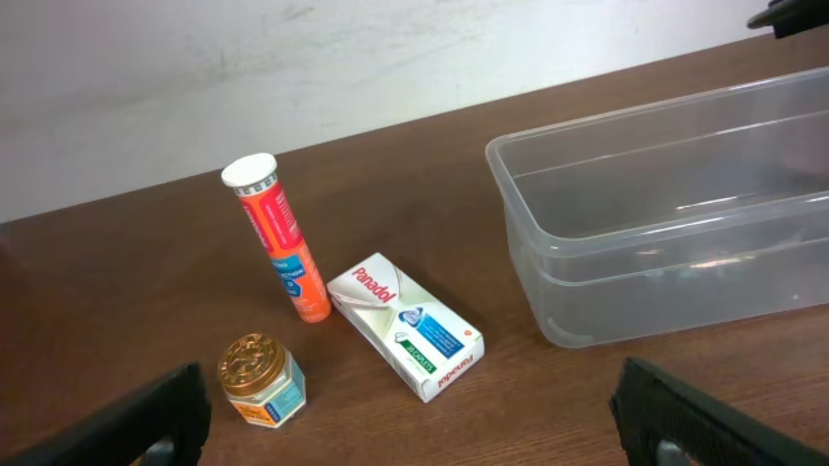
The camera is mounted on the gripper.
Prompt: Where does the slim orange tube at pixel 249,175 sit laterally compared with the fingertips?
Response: 10.1 centimeters left, more or less.

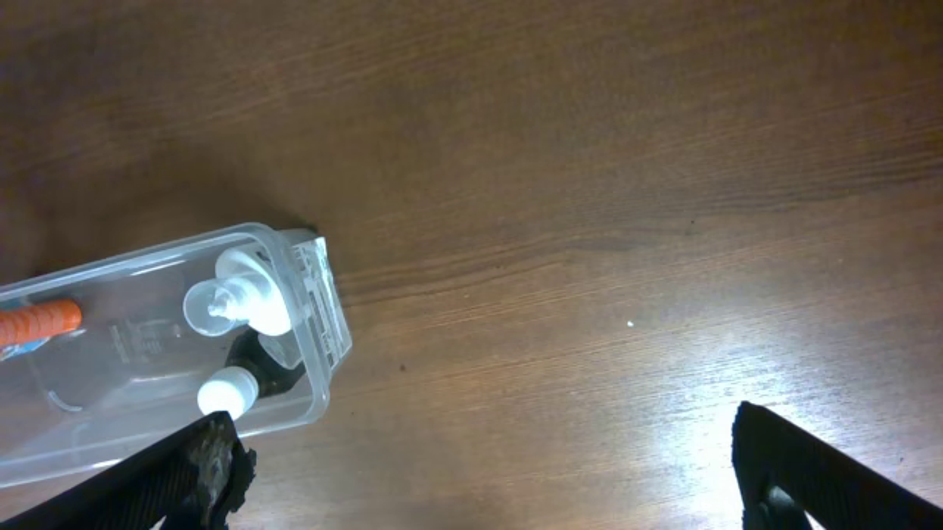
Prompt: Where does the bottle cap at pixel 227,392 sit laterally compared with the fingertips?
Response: 14.6 centimeters left, more or less.

